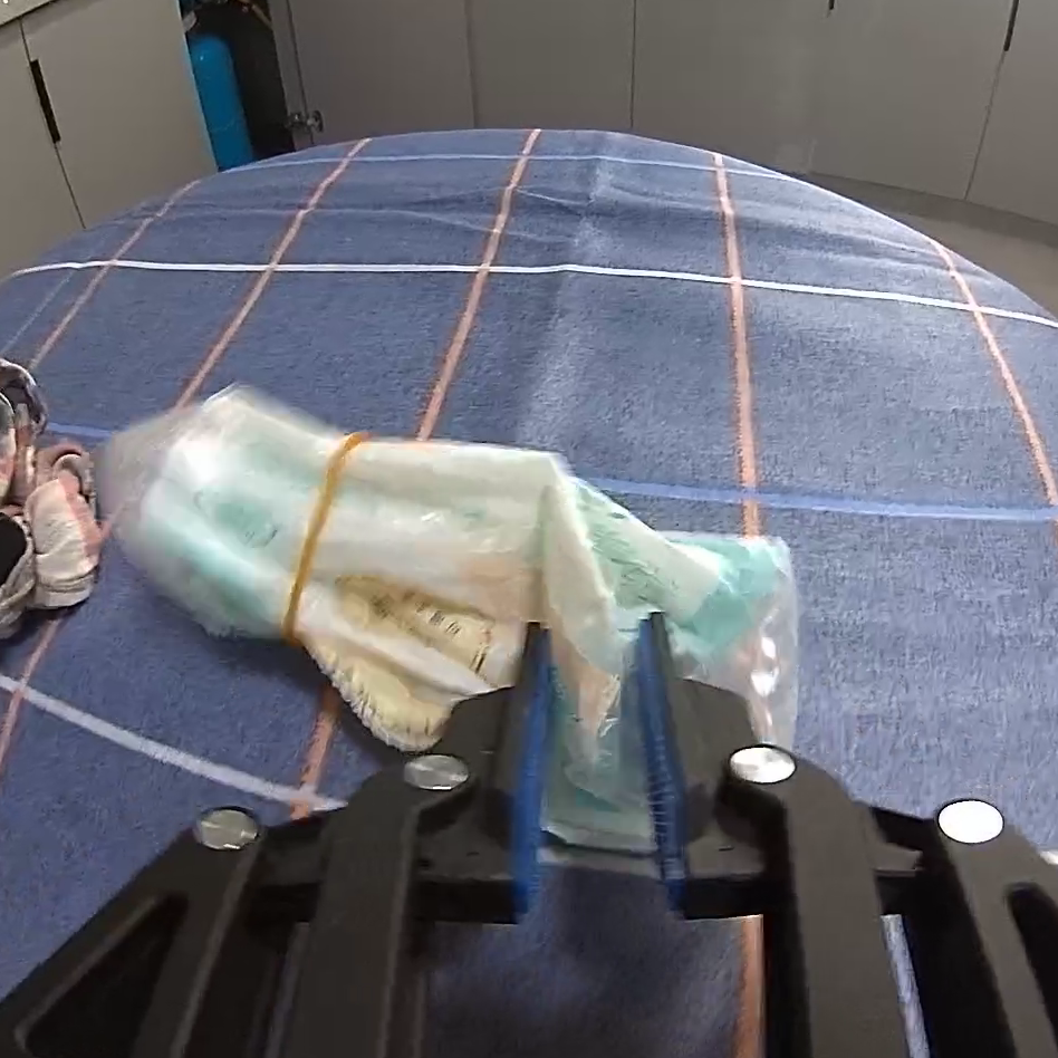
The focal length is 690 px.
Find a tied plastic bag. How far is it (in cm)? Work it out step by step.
Pixel: (441, 548)
Endpoints: (390, 743), (503, 447)
Span in the image = sqrt((503 - 390)^2 + (743 - 447)^2) = 317 px
Physical span: about 6.1 cm
Depth = focal length * physical span / span in the image = 690 * 6.1 / 317 = 13.3 cm
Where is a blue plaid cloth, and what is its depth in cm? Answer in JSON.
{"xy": [1037, 619], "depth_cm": 14.1}
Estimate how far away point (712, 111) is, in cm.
144.4
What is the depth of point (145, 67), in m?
0.912
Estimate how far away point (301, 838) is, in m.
0.069
